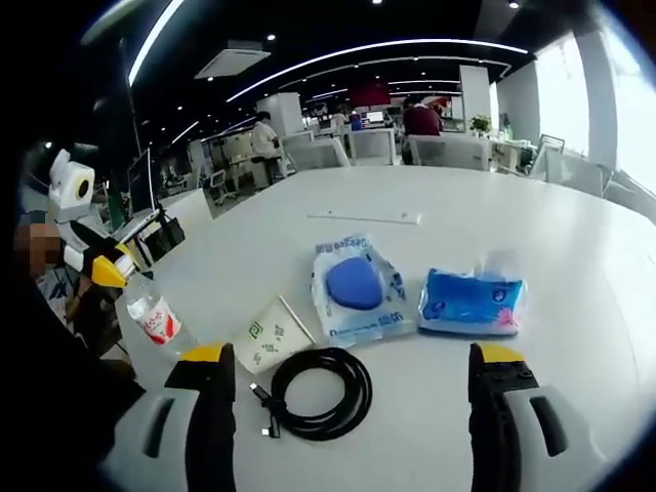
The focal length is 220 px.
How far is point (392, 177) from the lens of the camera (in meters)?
0.835

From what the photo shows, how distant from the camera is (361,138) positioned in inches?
92.48

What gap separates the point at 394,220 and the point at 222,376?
48.5 cm

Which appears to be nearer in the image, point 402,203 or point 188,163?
point 402,203

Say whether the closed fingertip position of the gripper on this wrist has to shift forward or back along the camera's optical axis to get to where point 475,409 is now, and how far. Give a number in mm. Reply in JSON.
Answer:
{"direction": "back", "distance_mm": 59}

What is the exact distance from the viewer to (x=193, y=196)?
1.803 m

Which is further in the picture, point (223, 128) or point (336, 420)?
point (223, 128)

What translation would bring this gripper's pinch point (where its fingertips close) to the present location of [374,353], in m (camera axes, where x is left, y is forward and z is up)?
(-0.023, 0.108, -0.066)

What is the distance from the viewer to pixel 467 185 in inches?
26.81

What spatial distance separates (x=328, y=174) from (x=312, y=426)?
3.455ft

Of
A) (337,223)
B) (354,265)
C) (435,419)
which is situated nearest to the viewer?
(435,419)

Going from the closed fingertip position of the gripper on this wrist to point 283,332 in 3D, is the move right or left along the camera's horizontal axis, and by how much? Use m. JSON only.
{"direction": "left", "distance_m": 0.078}

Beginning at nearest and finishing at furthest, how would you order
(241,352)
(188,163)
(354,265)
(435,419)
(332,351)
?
(435,419) → (241,352) → (332,351) → (354,265) → (188,163)

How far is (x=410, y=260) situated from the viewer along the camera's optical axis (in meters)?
0.371

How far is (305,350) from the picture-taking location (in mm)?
246

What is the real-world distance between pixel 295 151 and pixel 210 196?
382.0 cm

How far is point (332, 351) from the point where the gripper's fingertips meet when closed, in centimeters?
12.7

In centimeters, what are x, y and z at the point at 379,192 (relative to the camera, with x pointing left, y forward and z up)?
(-11.4, 69.8, 19.6)

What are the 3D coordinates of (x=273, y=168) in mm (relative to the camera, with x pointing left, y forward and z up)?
(1379, 3763, 1573)

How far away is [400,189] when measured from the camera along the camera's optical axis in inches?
27.72

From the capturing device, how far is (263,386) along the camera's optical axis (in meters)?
0.209

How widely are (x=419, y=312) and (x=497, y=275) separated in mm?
114

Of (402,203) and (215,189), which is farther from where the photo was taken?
(215,189)

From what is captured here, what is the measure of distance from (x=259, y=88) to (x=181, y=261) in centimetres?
591.8

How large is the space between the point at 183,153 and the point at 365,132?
187.51 inches

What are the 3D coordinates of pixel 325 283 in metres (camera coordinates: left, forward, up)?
(0.031, 0.337, -0.051)

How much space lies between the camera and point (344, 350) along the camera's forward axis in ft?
0.801
